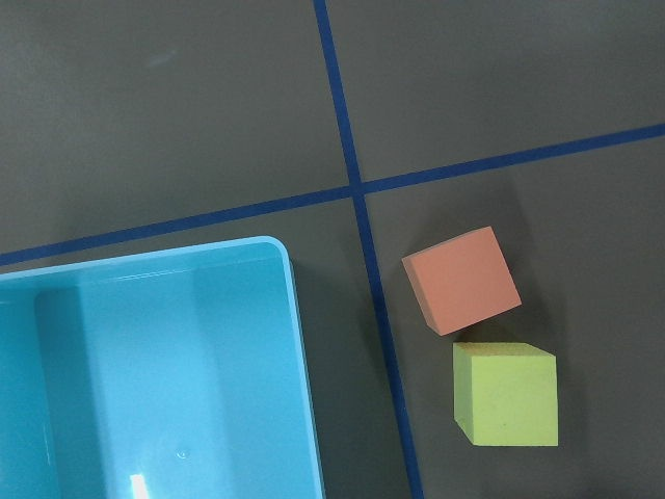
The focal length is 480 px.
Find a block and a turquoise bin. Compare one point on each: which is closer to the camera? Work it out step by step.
Block: pixel (506, 405), depth: about 34.7 cm
Turquoise bin: pixel (153, 369), depth: about 41.4 cm
Compare the depths: 34.7 < 41.4
Answer: block
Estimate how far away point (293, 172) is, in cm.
41.6
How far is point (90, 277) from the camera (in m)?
0.371
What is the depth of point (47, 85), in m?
0.424
